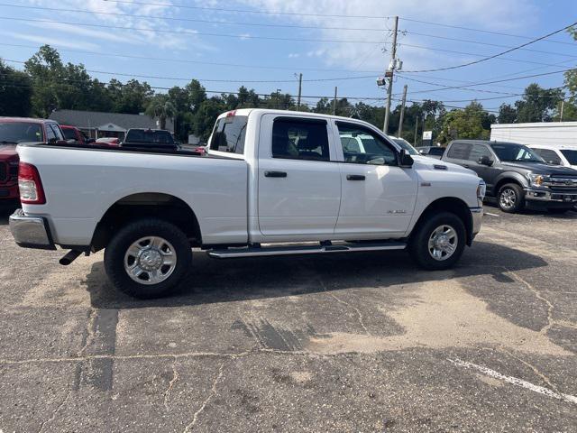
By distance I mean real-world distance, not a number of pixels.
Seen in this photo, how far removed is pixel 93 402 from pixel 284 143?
10.9ft

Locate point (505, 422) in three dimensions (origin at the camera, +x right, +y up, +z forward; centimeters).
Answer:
(142, -135, 294)

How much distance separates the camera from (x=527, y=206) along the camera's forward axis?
38.9ft

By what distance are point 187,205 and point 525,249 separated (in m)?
6.27

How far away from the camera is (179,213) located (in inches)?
197

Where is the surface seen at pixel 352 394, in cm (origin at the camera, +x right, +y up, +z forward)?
(45, -127, 319)

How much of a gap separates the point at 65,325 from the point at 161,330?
0.91m

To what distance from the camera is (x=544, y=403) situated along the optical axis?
10.4 ft

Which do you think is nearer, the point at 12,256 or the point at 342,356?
the point at 342,356

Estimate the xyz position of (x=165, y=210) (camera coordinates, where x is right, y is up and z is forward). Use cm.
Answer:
(-135, 6, 494)

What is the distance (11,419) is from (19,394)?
287 mm

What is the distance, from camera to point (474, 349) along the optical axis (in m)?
3.97

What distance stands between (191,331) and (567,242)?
8.10 metres

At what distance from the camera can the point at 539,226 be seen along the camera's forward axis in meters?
10.6

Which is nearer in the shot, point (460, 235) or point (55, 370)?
point (55, 370)

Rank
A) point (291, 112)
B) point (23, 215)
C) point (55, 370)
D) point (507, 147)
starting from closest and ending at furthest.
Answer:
point (55, 370), point (23, 215), point (291, 112), point (507, 147)

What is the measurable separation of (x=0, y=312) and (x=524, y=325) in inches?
205

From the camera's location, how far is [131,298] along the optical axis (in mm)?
4801

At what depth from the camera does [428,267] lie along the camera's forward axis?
6172 mm

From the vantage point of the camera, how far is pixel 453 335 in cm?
426

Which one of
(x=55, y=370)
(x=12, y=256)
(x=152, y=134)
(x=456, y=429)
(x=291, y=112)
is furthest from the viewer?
(x=152, y=134)

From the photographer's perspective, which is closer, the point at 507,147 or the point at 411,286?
the point at 411,286

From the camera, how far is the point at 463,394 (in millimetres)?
3242
